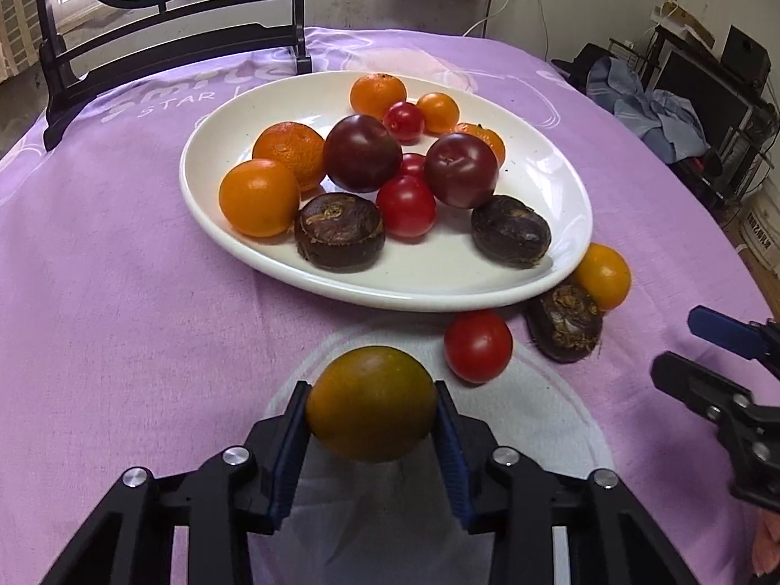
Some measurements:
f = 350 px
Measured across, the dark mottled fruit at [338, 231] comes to 40 millimeters.
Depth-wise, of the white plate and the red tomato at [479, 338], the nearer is the red tomato.
